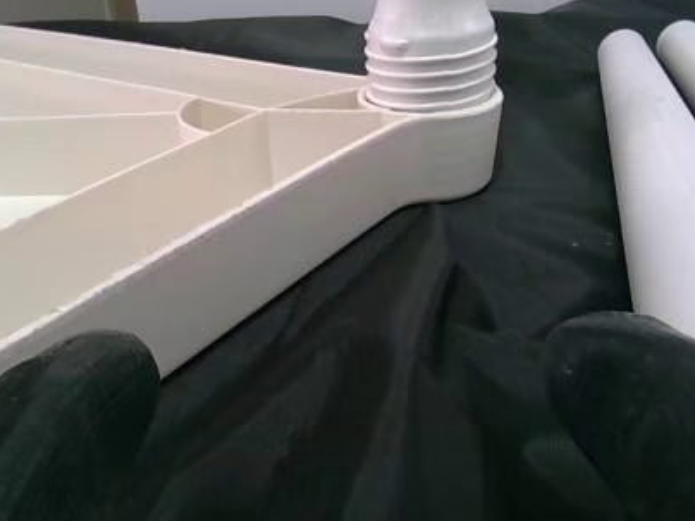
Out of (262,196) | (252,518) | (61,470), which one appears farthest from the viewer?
(262,196)

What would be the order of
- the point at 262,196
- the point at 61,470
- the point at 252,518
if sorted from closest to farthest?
the point at 61,470 → the point at 252,518 → the point at 262,196

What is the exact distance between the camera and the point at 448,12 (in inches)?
8.29

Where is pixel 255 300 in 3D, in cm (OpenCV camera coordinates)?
(-2.3, 1.0, 16.9)

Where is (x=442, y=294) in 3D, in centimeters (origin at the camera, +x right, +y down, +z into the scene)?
(2.4, 0.9, 18.2)

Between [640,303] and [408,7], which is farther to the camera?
[408,7]

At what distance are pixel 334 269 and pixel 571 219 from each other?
0.265 ft

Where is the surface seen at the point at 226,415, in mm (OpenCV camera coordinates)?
(-25, 32, 143)

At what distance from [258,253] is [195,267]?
21mm

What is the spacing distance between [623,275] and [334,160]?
3.27 inches

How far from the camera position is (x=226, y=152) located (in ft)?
0.68

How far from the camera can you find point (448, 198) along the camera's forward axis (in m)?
0.23

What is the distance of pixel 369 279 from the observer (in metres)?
0.19

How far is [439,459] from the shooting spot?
128 millimetres

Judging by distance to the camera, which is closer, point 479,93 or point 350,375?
point 350,375

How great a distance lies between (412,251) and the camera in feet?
0.66

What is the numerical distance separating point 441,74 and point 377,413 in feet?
0.38

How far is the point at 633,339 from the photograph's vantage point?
0.278 ft

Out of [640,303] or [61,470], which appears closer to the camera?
[61,470]

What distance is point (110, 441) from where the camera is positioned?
0.08m

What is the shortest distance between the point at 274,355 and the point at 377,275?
0.04 meters

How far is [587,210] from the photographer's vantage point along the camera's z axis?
227 mm

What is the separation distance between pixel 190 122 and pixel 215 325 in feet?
0.30
